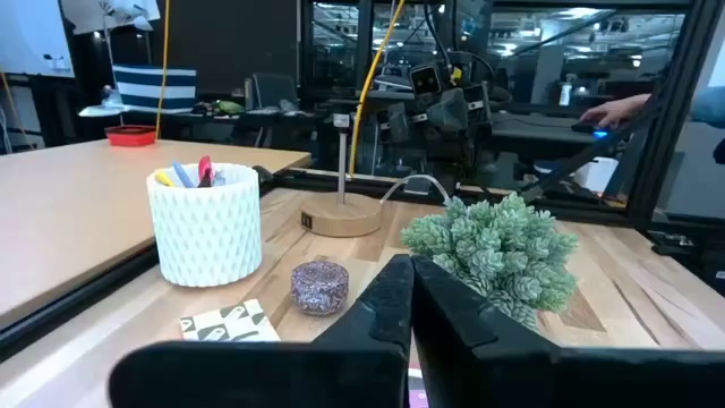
**Question:** What's the additional depth of the surface at (306, 213) compared with the surface at (361, 265)? (in mm) No need to be exact.
**Answer:** 100

**Question:** How far are the surface at (682, 265) and the surface at (505, 133) from each other? (in mm) No need to be exact.
**Answer:** 552

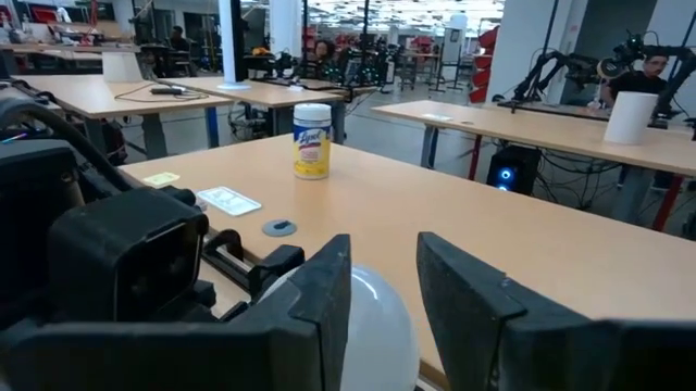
**Question:** How far are the surface at (238, 263) and the surface at (203, 256) from each other? (in mm) No need to be exact.
**Answer:** 73

